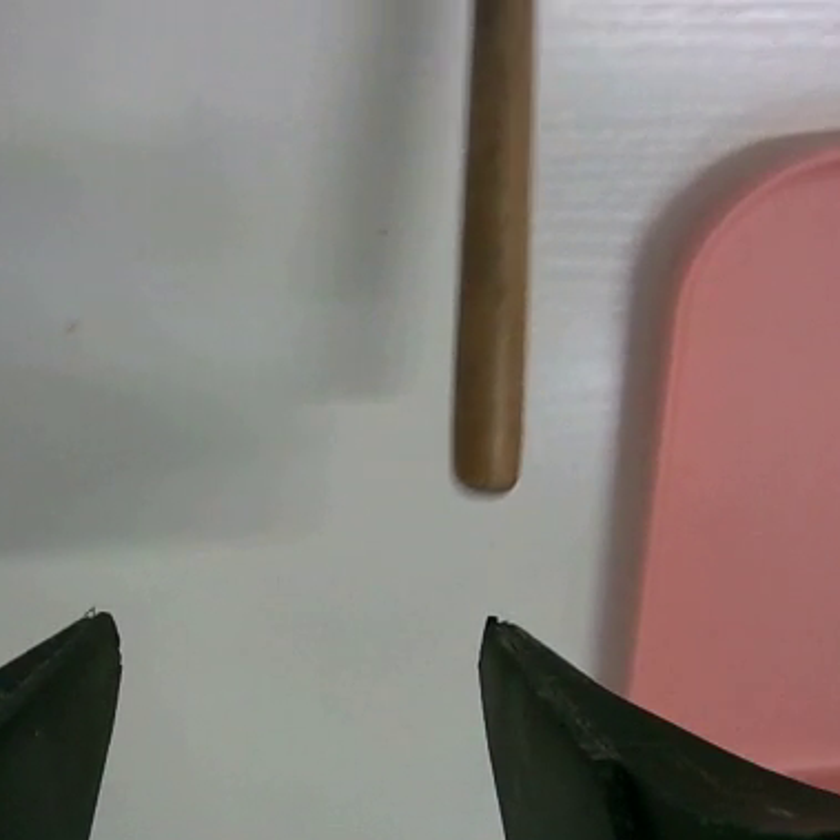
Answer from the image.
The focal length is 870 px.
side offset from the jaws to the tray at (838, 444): Right: 14.4 centimetres
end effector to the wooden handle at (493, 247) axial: 6.0 centimetres
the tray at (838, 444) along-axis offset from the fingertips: 8.6 centimetres
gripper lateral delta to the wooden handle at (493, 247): Right: 3.6 centimetres
